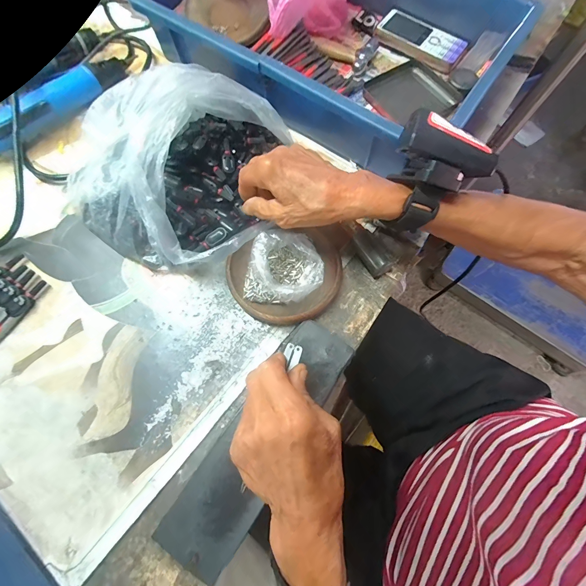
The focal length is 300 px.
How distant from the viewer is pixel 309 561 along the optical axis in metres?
0.186

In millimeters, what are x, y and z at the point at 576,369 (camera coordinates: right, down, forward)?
(780, 210, 833)

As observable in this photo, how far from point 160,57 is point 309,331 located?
456 millimetres

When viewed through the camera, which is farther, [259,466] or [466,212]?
[466,212]

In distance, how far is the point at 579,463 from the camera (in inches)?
8.36

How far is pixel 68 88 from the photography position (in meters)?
0.372

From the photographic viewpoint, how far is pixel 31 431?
27.0 cm

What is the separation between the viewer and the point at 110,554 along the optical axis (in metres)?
0.239

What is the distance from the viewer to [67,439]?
0.878 ft

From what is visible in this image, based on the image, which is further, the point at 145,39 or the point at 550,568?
the point at 145,39

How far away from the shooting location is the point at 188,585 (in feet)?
0.764

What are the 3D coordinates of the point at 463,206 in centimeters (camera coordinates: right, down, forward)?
(13.9, -7.0, 24.5)

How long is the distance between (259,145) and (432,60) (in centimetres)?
28.1

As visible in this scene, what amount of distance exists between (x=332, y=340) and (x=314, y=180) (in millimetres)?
146

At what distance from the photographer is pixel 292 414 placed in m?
0.183

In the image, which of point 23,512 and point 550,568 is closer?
point 550,568

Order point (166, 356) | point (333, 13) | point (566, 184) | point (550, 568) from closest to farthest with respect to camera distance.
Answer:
point (550, 568) → point (166, 356) → point (333, 13) → point (566, 184)

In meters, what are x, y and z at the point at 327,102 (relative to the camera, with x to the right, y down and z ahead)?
(0.036, -0.197, 0.312)

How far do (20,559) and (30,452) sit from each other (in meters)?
0.076

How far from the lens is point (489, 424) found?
299 mm

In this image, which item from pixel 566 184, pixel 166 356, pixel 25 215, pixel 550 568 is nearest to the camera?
pixel 550 568

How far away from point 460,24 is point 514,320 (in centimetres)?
75.2

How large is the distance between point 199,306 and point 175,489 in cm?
16.3
